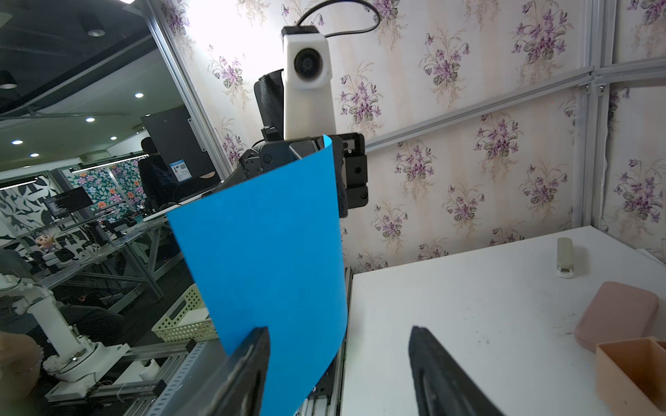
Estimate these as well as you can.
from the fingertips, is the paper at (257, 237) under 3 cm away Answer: no
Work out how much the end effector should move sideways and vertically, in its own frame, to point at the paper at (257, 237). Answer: left 3.0 cm; up 3.9 cm
